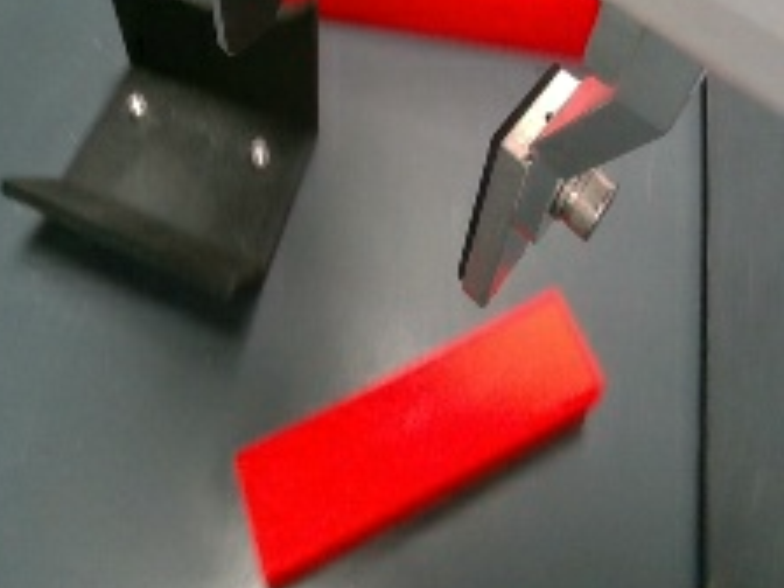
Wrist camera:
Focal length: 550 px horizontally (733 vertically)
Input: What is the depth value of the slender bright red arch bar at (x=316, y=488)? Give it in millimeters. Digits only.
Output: 208
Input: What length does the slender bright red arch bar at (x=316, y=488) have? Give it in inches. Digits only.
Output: 6.0
